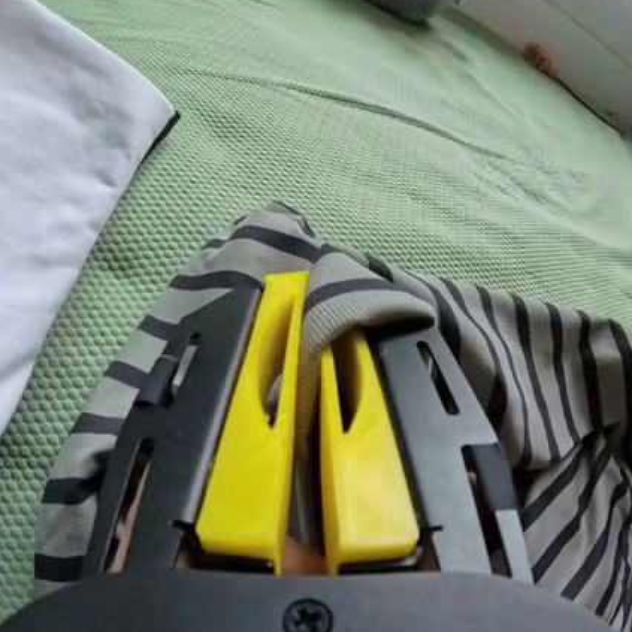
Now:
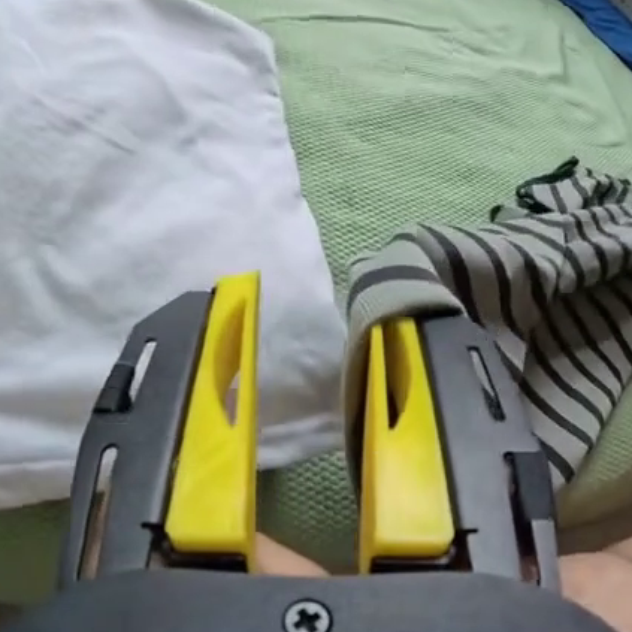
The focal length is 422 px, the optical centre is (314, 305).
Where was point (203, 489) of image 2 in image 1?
moved
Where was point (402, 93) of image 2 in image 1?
[384, 224]
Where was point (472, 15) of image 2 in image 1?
[544, 152]
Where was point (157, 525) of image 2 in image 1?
on the gripper
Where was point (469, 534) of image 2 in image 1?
on the gripper
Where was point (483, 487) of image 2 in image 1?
moved
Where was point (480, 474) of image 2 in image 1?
moved
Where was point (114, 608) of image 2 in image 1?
on the gripper
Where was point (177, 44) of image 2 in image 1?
out of view
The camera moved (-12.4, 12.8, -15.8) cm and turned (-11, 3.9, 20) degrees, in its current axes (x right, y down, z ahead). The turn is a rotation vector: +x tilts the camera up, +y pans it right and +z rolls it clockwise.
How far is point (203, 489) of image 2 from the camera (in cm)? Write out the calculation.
Same point in image 1: it moved, so can't triangulate
Depth by eye ~ 6.9 cm
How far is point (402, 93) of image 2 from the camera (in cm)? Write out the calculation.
Same point in image 1: (384, 224)
Lens distortion: too large to triangulate
Depth by eye ~ 53.4 cm
